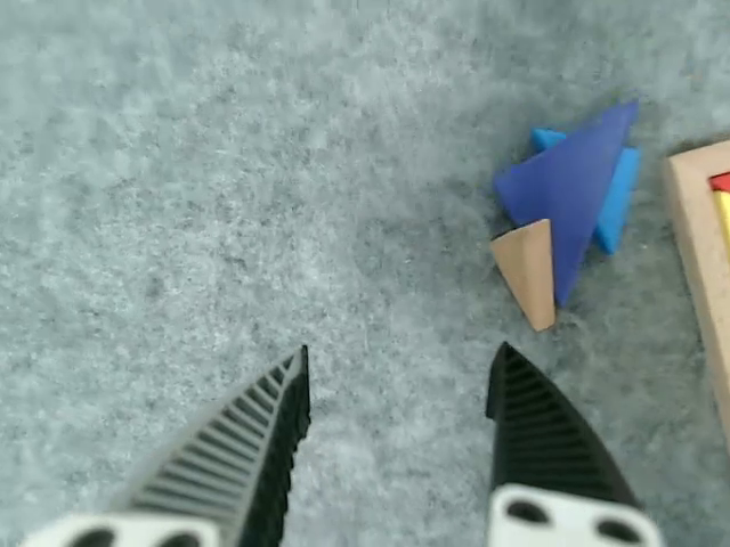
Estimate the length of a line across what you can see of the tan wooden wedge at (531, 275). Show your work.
Actual size: about 1.6 cm
Opposite edges: (503, 277), (552, 274)
Size in pixels = sqrt((552 - 503)^2 + (277 - 274)^2) = 49 px
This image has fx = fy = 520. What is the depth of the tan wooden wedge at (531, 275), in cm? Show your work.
Depth = focal length * actual size / size in pixels = 520 * 1.6 / 49 = 17.0 cm
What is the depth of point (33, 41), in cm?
16.9
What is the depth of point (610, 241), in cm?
16.5
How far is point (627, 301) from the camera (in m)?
0.17
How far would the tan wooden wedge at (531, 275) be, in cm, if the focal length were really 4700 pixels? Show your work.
Depth = focal length * actual size / size in pixels = 4700 * 1.6 / 49 = 153.5 cm
